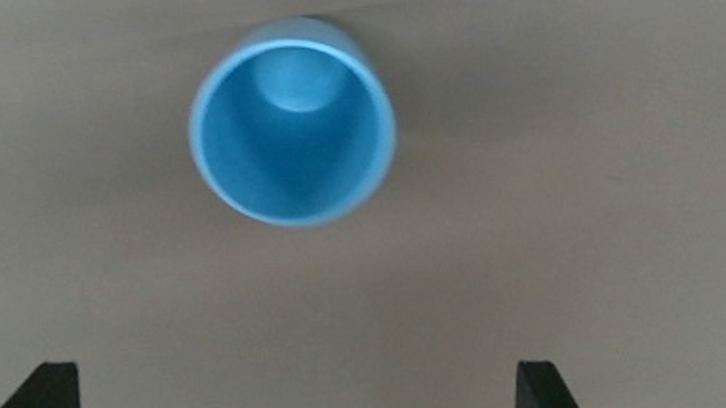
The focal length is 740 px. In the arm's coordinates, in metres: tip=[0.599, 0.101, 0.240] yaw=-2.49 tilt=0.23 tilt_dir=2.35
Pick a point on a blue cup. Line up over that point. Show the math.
Blue cup: at (292, 122)
Spot straight below the gripper: (312, 75)
Gap right in the picture ≈ -0.011 m
Gap up in the picture ≈ -0.024 m
Picture right, in the arm's axes = (cos(yaw), sin(yaw)) = (cos(-2.49), sin(-2.49)) = (-0.795, -0.606)
Picture up, in the arm's axes = (-sin(yaw), cos(yaw)) = (0.606, -0.795)
Move = gap right × picture right + gap up × picture up = -0.011 × (-0.795, -0.606) + (-0.024) × (0.606, -0.795) = (-0.006, 0.026) m
New position = tip + move = (0.599, 0.101) + (-0.006, 0.026) = (0.593, 0.127) m
Length of the move = √((-0.006)² + 0.026²) = 0.027 m
Lined up already (within 0.02 m)? 0.027 ≥ 0.02, so no
